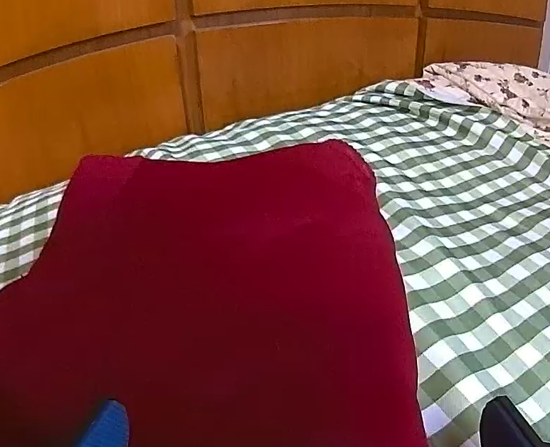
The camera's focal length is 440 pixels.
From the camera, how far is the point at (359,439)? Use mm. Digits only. 143
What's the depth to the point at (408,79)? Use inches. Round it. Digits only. 26
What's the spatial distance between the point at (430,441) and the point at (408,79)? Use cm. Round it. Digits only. 60
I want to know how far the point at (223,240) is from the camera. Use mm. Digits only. 234
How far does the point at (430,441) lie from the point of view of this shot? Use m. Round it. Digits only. 0.18
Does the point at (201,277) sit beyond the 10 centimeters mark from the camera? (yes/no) yes
